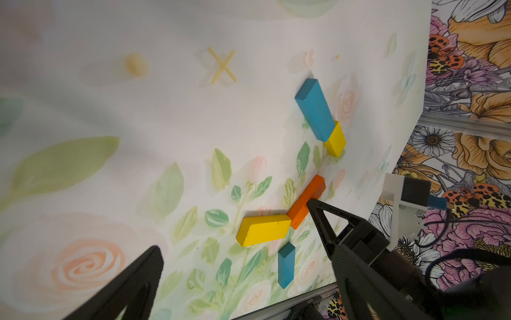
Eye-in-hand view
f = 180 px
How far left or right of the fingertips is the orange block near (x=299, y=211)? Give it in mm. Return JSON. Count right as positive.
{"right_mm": 75}

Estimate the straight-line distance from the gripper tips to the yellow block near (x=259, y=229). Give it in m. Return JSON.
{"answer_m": 0.135}

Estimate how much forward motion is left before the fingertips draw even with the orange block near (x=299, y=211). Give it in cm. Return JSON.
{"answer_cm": 14.7}

